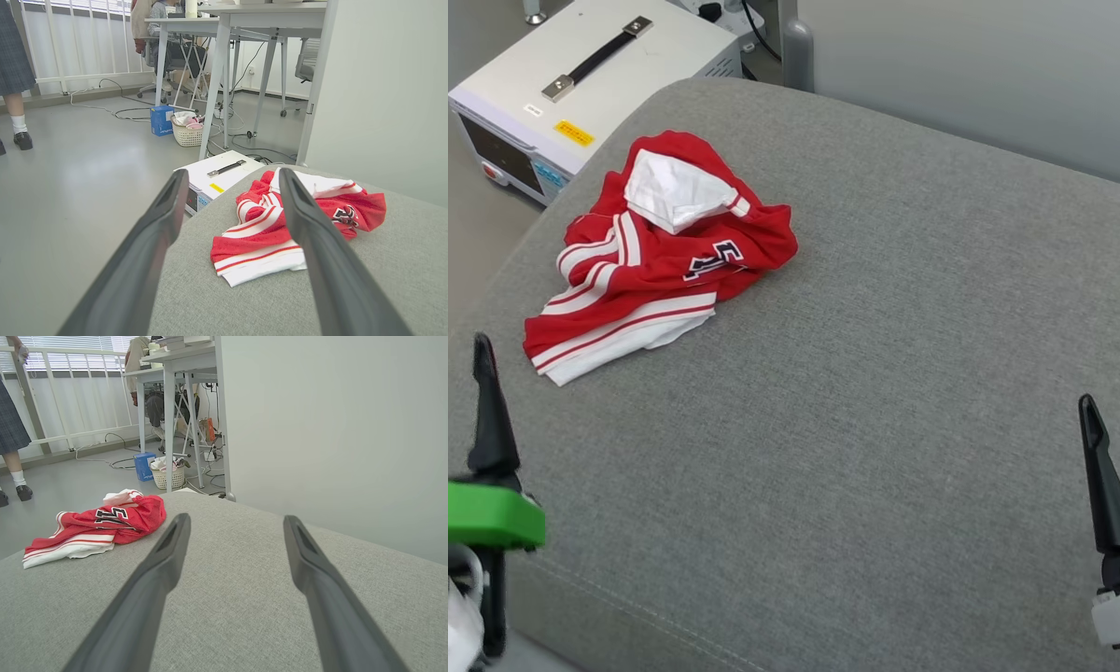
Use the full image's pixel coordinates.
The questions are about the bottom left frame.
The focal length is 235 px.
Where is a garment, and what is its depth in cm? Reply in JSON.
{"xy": [100, 528], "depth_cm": 38.1}
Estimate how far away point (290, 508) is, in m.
0.71
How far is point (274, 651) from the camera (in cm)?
21.5
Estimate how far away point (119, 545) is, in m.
0.40
